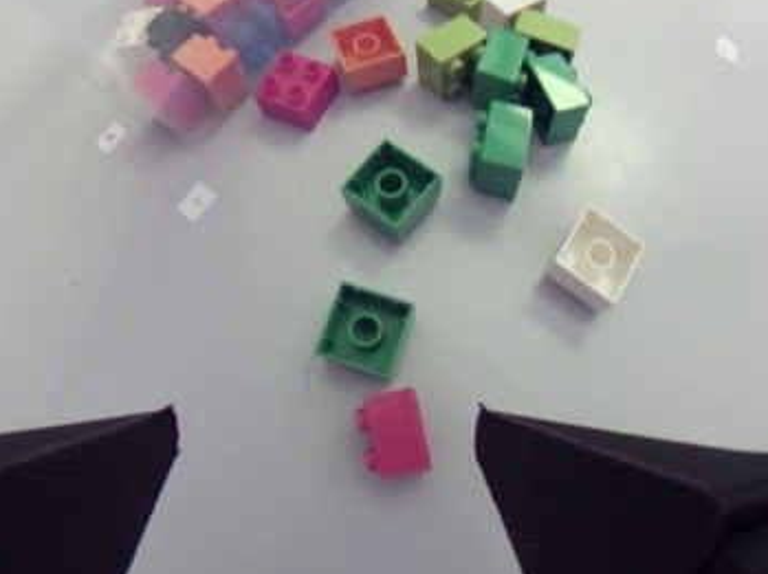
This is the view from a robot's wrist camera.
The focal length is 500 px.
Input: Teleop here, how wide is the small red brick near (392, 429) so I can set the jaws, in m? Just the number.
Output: 0.021
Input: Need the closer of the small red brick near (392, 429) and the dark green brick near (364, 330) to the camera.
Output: small red brick
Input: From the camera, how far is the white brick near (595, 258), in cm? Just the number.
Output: 18.5
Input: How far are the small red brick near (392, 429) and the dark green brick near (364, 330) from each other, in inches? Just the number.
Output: 1.8
